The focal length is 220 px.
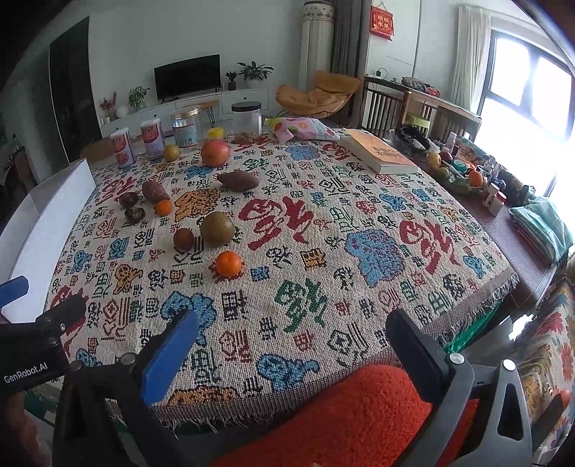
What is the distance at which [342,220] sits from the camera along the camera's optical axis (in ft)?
1.207

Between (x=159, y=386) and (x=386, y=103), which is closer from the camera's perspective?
(x=159, y=386)

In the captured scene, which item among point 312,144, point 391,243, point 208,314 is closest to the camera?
point 208,314

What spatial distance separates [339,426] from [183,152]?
70.0 centimetres

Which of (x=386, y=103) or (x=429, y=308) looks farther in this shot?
(x=386, y=103)

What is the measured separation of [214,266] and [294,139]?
1.639ft

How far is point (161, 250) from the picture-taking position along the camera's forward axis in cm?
30.7

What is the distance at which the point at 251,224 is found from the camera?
351 millimetres

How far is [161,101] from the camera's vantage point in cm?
209.8

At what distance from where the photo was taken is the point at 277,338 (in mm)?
229

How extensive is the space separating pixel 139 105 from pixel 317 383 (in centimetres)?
337.1

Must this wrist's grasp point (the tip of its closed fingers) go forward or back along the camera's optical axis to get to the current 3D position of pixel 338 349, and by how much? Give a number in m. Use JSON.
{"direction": "forward", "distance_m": 0.091}

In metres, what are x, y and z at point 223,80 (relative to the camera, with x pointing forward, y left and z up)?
(2.183, 0.875, 2.179)

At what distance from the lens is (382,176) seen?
0.489 m

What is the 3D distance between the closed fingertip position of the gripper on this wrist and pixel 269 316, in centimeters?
12.8

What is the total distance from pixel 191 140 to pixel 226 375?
601mm

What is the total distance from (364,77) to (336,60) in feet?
1.653

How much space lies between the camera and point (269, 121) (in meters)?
0.615

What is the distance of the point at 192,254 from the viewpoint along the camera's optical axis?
0.997 ft

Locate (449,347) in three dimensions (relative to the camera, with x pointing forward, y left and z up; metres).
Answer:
(0.234, -0.228, -0.145)

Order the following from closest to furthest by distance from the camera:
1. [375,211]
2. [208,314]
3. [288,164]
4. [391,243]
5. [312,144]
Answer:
1. [208,314]
2. [391,243]
3. [375,211]
4. [288,164]
5. [312,144]

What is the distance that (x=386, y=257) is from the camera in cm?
31.4

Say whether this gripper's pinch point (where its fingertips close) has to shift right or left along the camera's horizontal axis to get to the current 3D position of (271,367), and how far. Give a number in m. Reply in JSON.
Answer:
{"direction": "left", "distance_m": 0.021}

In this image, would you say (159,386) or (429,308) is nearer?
(159,386)

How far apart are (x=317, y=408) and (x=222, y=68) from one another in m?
3.229

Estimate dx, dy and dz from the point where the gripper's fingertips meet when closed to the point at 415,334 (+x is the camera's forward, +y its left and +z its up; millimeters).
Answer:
(-52, -52, 0)

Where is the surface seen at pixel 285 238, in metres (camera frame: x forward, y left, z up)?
(0.333, 0.008, 0.013)
